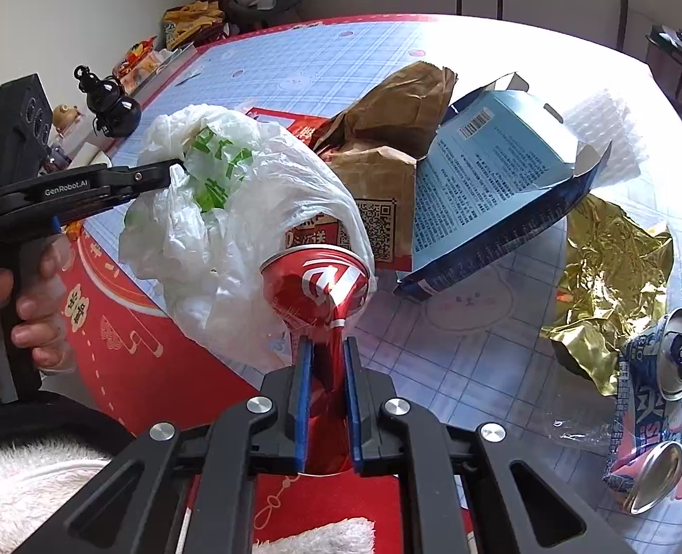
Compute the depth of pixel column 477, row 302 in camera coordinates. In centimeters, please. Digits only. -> 21.1
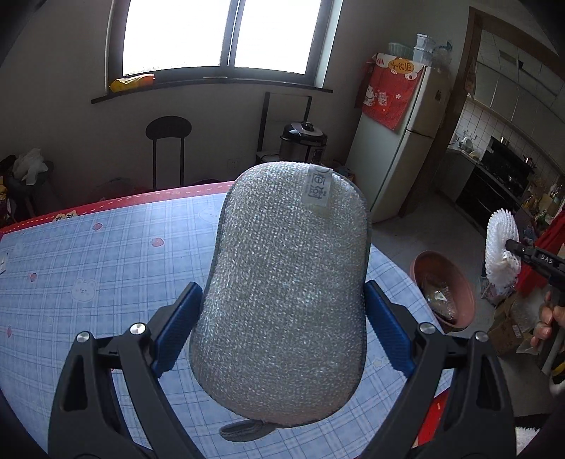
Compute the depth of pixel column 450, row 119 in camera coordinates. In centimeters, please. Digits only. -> 125.8
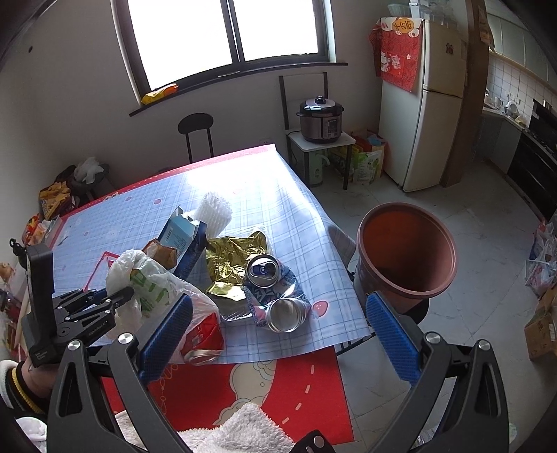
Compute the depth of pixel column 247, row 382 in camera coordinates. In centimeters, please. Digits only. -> 25.6
